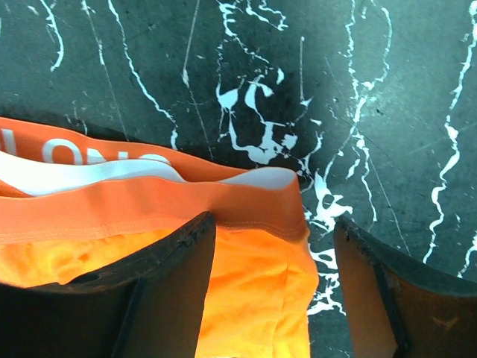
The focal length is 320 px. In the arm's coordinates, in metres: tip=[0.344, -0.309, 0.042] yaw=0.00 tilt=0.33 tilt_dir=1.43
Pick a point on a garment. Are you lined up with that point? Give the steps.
Garment: pixel (83, 198)
Where the gripper would land: (272, 220)
Offset right in the picture ~ -0.086 m
Offset up in the picture ~ 0.011 m
Picture right, in the arm's axes = (cos(yaw), sin(yaw)) = (cos(0.00), sin(0.00)) = (1.000, 0.000)
Picture up, in the arm's axes = (-sin(yaw), cos(yaw)) = (0.000, 1.000)
Move = offset right * picture right + offset up * picture up = -0.086 * (1.000, 0.000) + 0.011 * (0.000, 1.000) = (-0.086, 0.011) m
New position = tip + move = (0.344, -0.309) + (-0.086, 0.011) = (0.258, -0.298) m
Distance to move = sqrt((-0.086)**2 + 0.011**2) = 0.087 m
Lined up (within 0.02 m)? 0.087 >= 0.02, so no
